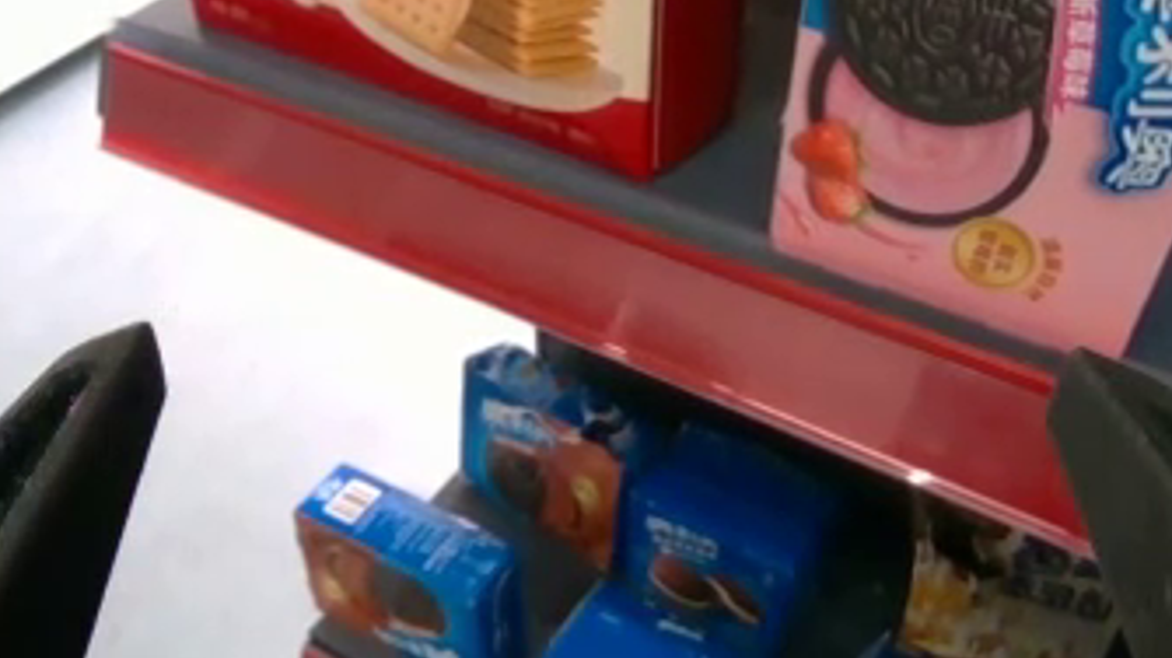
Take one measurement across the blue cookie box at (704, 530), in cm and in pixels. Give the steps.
True span ~ 11.2 cm
Opposite edges: (632, 494), (810, 583)
Span in pixels = sqrt((810 - 632)**2 + (583 - 494)**2) = 199 px
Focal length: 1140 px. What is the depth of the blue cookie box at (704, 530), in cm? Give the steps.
Distance = focal length * true span / span in pixels = 1140 * 11.2 / 199 = 64.2 cm
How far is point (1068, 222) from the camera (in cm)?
25.6
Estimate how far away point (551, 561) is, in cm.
71.9
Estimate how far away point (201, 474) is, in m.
1.45
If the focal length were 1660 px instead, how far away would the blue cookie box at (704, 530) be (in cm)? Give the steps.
Distance = focal length * true span / span in pixels = 1660 * 11.2 / 199 = 93.4 cm
